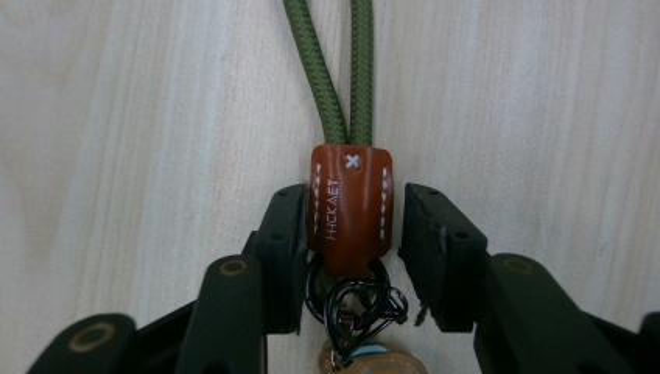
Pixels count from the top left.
From the image, the width of the orange tag is estimated at 2.1 cm.
As far as I can tell, the orange tag is 8.4 cm from the camera.
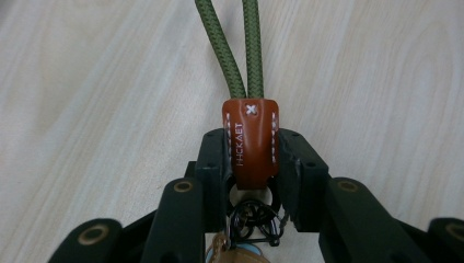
As far as I can tell, the orange tag is 9.6 cm from the camera.
